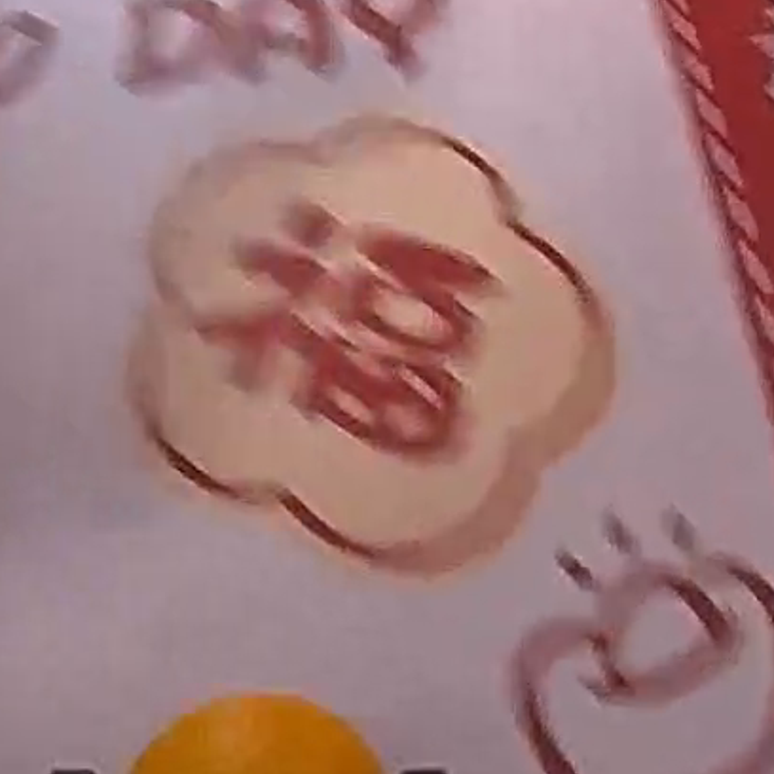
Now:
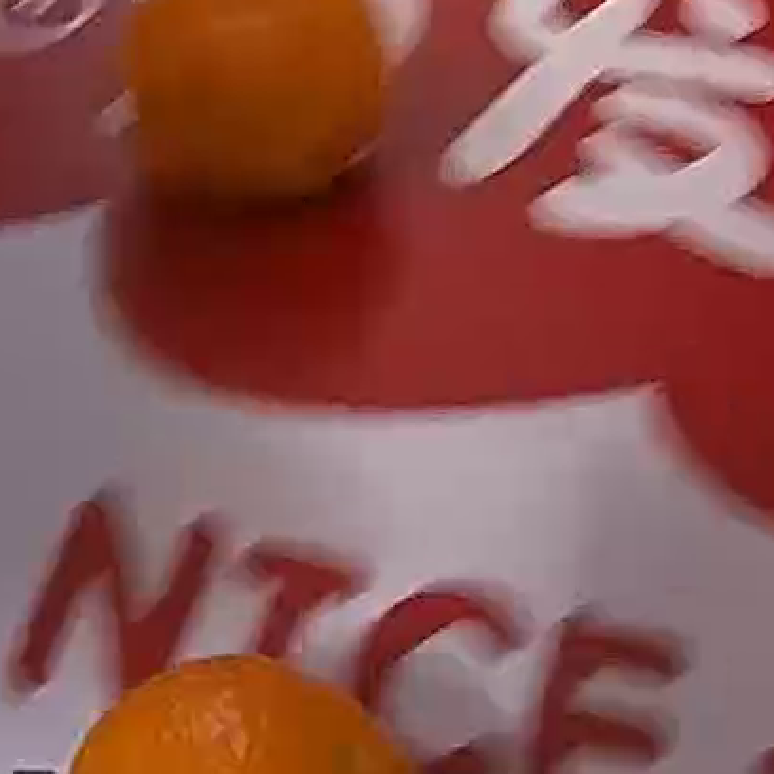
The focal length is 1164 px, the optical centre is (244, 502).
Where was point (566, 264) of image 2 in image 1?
out of view
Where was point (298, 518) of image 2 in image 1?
out of view
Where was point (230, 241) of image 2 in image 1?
out of view
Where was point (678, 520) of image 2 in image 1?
out of view
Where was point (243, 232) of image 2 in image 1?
out of view
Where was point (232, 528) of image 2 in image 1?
out of view
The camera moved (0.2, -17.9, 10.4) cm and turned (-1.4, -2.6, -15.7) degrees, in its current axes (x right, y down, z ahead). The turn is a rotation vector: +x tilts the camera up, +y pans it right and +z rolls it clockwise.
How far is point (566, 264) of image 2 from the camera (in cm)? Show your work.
In image 1: out of view, so can't triangulate
Depth by eye ≈ 18.3 cm
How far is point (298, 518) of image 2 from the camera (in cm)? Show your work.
In image 1: out of view, so can't triangulate
Depth by eye ≈ 16.6 cm
